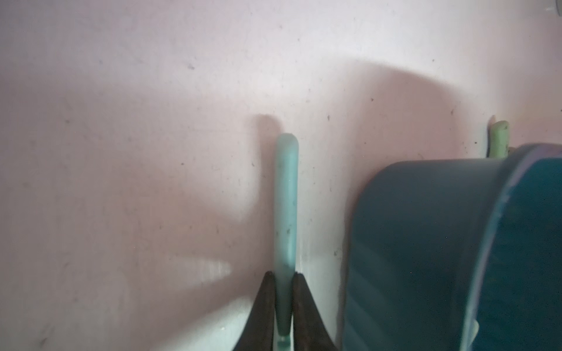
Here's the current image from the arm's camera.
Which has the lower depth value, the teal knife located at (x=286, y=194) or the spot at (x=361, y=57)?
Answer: The teal knife located at (x=286, y=194).
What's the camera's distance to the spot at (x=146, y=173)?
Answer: 7.4cm.
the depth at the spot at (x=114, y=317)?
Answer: 7.6cm.
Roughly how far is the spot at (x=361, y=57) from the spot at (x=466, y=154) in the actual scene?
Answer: 14.3cm.
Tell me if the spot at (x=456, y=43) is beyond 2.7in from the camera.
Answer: Yes.
